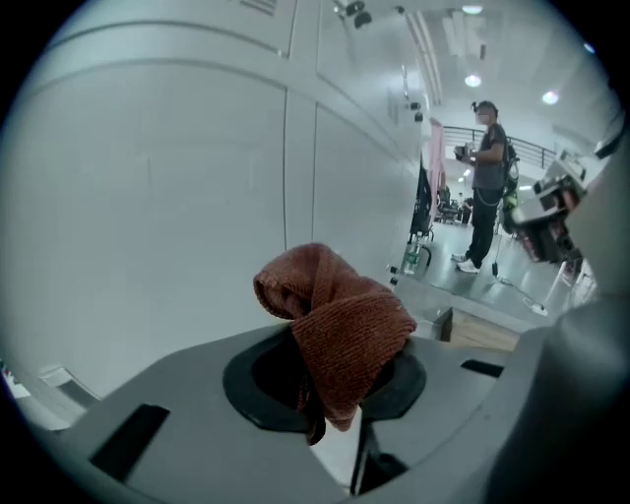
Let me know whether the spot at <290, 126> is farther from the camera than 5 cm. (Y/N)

Y

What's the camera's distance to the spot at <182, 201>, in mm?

Approximately 60 mm

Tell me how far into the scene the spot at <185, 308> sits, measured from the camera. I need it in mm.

Approximately 75 mm

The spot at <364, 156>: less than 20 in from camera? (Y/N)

Y

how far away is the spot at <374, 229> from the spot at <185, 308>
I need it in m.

Approximately 0.27 m

